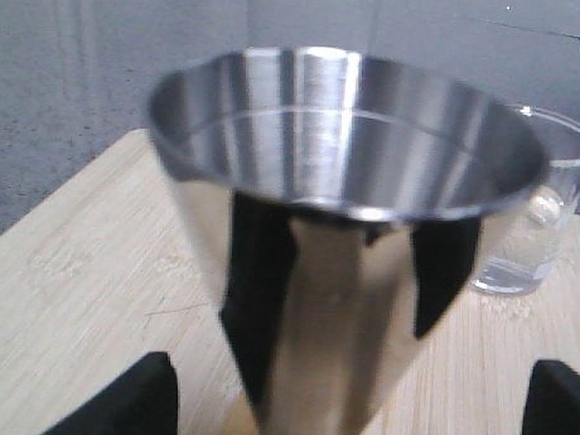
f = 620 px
Does the jigger at [348, 183] lie closer than 74 millimetres to the tips of the claw?
A) Yes
B) No
A

